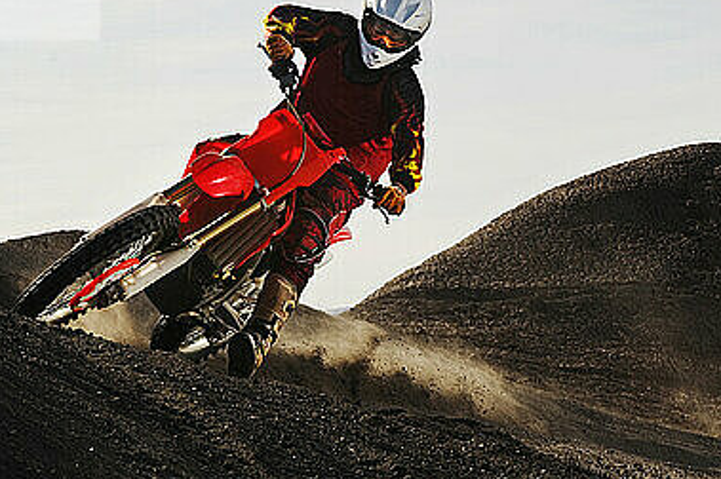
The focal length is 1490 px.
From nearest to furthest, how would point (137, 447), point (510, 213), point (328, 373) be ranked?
1. point (137, 447)
2. point (328, 373)
3. point (510, 213)

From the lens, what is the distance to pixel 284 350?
15.4 m

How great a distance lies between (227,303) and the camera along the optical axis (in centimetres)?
1173

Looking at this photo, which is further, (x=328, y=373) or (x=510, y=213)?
(x=510, y=213)

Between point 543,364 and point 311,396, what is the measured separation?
28.7 ft

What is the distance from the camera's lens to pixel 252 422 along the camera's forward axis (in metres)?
9.05

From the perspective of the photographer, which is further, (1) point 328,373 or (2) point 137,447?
(1) point 328,373

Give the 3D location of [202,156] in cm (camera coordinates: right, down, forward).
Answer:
(-118, -62, 1114)

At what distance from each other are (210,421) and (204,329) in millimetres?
3012

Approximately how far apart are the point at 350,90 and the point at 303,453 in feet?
11.4

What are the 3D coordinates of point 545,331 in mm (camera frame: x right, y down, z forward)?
(2427, 1213, 19501)

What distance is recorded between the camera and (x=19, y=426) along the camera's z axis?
23.6ft

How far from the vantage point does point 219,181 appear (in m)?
11.0

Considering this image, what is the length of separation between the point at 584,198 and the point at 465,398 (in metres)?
7.94

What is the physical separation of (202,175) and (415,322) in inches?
349

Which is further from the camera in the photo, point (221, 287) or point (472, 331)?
point (472, 331)

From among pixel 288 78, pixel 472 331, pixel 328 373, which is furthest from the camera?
pixel 472 331

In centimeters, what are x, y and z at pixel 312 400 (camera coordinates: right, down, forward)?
(-32, 110, 1014)

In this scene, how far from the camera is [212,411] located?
9.05 m

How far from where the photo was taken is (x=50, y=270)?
413 inches

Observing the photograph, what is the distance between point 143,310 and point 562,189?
10049 millimetres

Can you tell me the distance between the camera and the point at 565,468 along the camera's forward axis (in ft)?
33.0

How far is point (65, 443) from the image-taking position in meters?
7.33
